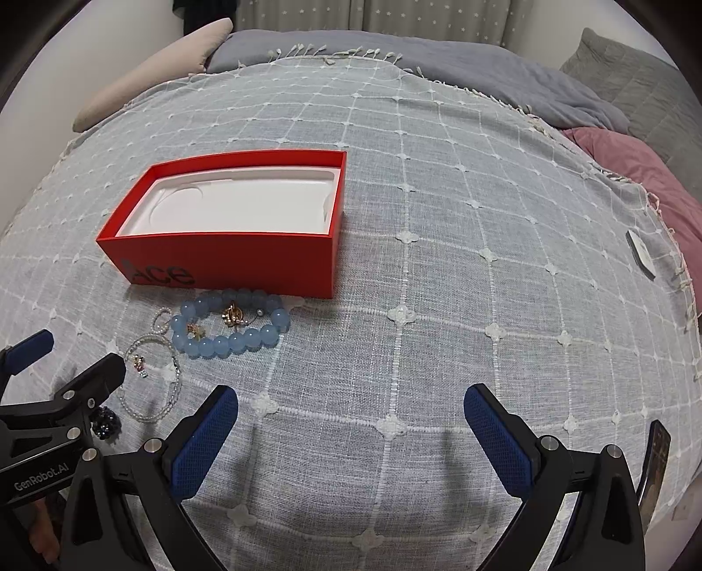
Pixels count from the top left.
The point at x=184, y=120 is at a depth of 32.9 cm.
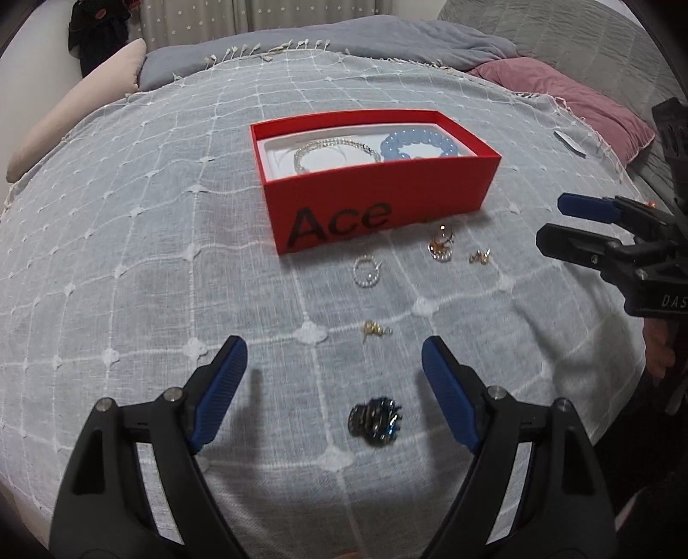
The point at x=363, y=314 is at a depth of 15.1 cm.
